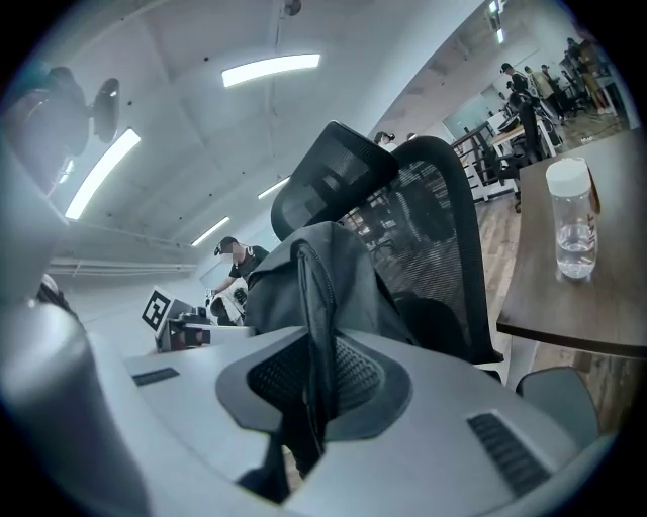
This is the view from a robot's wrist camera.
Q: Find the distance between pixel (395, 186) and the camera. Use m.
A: Looking through the camera, pixel (395, 186) is about 0.24 m away.
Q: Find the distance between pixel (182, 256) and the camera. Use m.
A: The distance from the camera to pixel (182, 256) is 3.86 m.
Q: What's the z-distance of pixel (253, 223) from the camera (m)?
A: From where the picture was taken, pixel (253, 223) is about 4.81 m away.
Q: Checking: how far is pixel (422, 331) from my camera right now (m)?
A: The camera is separated from pixel (422, 331) by 0.28 m.
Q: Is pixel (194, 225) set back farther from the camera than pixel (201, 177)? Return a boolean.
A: True
